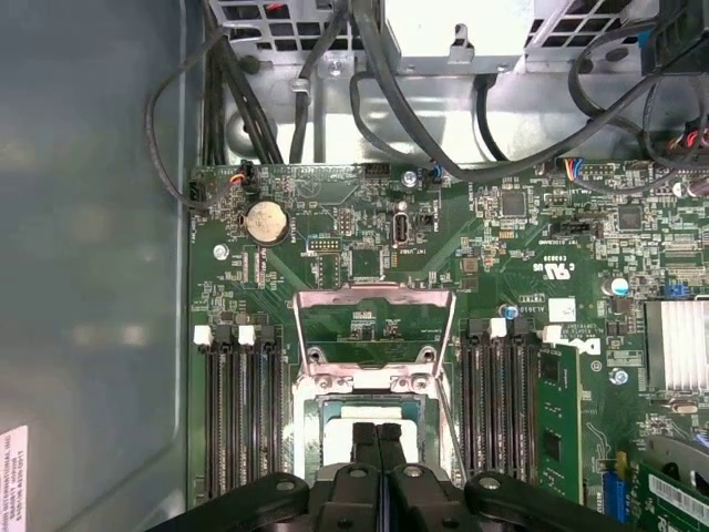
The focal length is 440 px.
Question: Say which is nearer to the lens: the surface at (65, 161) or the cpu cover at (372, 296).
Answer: surface at (65, 161)

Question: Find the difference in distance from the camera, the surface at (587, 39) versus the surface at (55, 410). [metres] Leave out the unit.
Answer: 0.097

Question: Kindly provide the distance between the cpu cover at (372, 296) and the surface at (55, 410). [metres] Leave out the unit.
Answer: 0.105

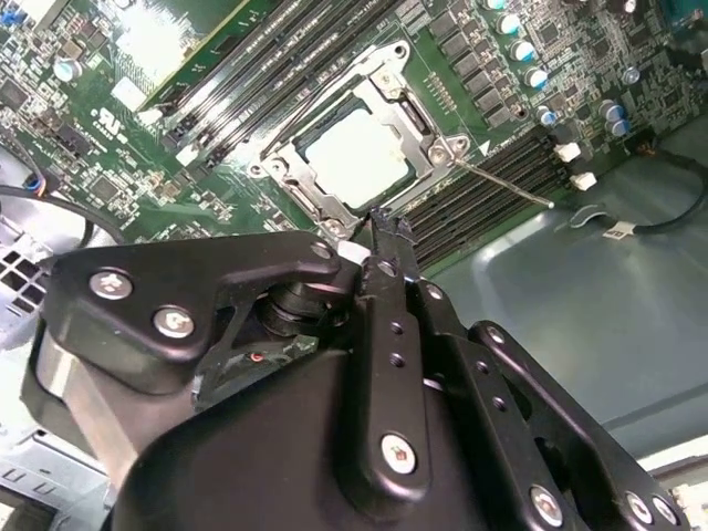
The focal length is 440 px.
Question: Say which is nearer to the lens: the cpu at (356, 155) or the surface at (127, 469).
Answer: surface at (127, 469)

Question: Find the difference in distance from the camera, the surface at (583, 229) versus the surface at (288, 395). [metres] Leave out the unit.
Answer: 0.155

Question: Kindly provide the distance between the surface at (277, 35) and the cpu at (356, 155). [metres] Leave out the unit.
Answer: 0.066

